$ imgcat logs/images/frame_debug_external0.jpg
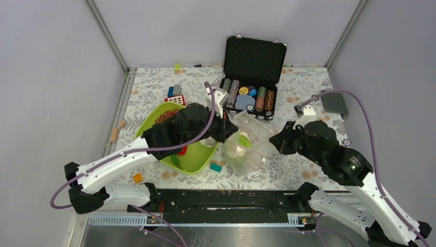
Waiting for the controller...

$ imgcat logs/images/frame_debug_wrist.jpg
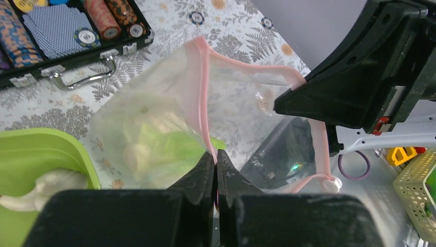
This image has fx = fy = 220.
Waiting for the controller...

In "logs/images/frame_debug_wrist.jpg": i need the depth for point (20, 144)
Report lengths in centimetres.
31.0 cm
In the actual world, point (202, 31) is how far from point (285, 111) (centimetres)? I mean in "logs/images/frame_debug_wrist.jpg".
41.5 cm
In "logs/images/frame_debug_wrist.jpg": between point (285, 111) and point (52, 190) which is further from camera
Point (52, 190)
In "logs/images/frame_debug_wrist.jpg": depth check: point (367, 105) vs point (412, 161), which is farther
Point (412, 161)
